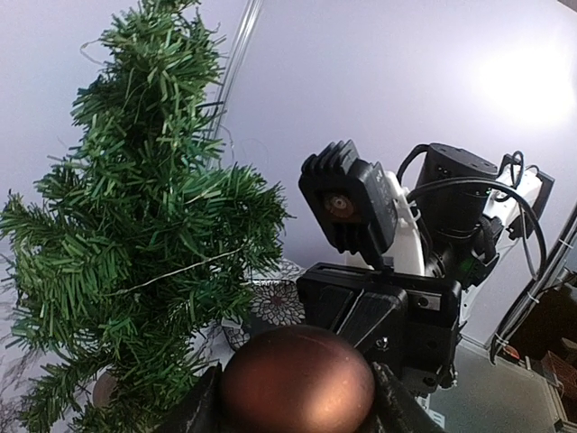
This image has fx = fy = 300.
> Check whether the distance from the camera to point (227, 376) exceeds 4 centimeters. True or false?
true
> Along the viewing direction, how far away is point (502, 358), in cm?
roughly 66.2 centimeters
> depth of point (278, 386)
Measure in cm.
roughly 6.6 centimeters
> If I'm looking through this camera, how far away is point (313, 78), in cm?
roughly 73.8 centimeters
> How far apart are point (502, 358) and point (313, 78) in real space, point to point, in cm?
roughly 93.7 centimeters
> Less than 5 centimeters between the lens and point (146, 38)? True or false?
false
